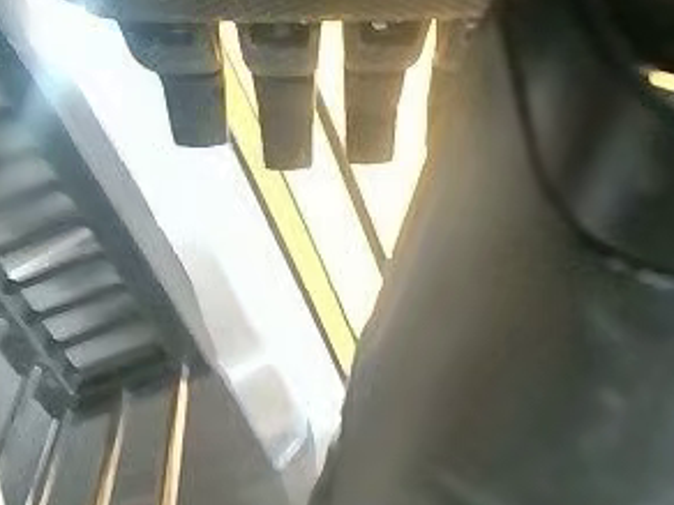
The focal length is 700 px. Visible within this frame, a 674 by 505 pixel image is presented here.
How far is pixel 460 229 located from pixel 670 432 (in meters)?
0.022

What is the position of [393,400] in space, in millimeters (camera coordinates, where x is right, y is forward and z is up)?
(5, 69, -14)

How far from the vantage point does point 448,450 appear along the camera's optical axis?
0.211ft

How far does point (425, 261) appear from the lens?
63 mm

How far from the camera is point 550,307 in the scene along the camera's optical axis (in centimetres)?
5.2

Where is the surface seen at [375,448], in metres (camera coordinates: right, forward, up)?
(0.004, 0.073, -0.020)

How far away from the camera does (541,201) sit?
5.0 centimetres

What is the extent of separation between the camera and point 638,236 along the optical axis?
4.7cm

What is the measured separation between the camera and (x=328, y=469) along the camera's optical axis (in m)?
0.091

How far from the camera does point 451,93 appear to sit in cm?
6.1

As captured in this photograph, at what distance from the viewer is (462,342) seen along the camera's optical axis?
5.9 centimetres

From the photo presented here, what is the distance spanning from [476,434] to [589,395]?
0.011m

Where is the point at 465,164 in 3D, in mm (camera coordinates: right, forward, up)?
(10, 56, 7)

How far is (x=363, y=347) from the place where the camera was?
3.06 inches
